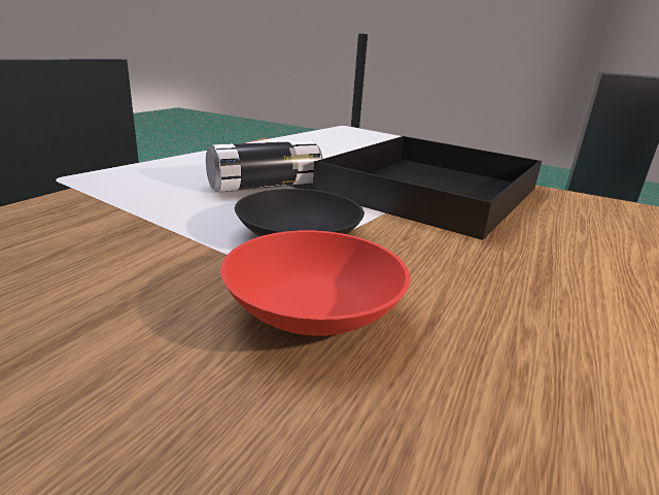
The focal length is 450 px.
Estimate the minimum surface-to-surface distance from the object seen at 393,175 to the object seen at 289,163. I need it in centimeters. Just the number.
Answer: 0.4
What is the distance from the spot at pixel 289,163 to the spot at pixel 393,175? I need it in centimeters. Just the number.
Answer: 16.7
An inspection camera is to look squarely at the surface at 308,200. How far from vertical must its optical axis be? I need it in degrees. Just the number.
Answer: 50
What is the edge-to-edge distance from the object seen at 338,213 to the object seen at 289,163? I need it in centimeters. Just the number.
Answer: 6.7
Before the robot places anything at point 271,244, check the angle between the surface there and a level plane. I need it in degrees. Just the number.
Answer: 61
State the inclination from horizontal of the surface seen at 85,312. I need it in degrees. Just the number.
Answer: 0
